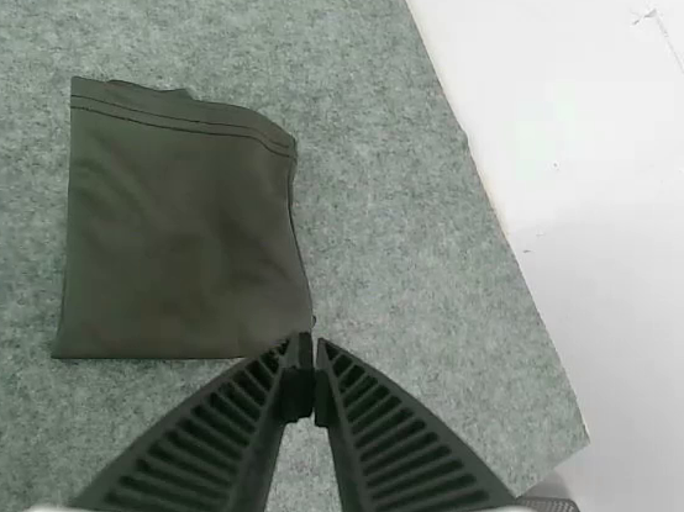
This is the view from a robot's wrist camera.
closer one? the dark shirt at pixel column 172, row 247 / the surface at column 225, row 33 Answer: the dark shirt at pixel column 172, row 247
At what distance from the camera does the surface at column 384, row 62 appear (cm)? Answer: ~50.1 centimetres
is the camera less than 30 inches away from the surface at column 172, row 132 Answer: yes
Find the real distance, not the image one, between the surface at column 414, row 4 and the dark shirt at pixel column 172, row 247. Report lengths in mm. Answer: ~350 millimetres
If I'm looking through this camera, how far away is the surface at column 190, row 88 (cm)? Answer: ~40.5 centimetres
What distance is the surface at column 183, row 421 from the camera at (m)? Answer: ~0.098 metres
